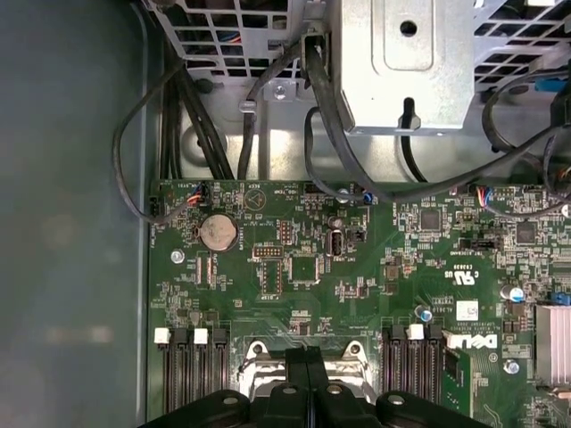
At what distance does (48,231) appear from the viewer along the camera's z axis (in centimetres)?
11.4

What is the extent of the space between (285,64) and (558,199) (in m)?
0.17

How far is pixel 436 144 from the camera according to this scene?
0.722 feet

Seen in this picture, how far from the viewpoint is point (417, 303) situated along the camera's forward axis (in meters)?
0.20

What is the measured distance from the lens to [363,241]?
0.20 meters

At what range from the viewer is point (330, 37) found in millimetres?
137

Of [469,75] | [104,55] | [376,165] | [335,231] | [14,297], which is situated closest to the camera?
[14,297]

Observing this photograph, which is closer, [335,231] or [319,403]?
[319,403]

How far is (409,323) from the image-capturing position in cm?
20.4

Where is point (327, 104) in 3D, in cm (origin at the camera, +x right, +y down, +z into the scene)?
(1.7, -4.2, 13.3)

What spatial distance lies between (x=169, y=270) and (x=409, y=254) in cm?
13.8

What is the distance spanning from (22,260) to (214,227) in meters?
0.10

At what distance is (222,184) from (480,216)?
152 millimetres

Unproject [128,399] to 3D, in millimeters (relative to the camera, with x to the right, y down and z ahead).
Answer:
(-80, 93, 180)

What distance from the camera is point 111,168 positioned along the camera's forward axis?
0.16 m

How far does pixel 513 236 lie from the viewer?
0.681ft

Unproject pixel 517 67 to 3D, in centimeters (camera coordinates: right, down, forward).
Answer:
(12.9, -8.3, 19.3)

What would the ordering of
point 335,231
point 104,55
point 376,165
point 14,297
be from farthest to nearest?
point 376,165
point 335,231
point 104,55
point 14,297

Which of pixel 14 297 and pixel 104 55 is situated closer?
pixel 14 297

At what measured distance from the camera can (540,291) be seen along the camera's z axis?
207mm

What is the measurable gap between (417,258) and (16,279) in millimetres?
187

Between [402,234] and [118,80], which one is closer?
[118,80]

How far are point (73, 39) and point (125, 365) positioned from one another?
0.486 feet
